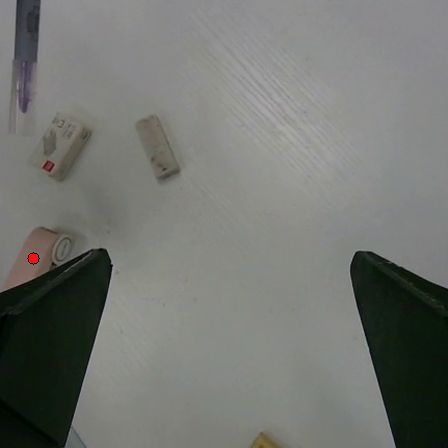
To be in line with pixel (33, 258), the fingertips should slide 0.15m left.
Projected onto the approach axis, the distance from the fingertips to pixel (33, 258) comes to 0.09m.
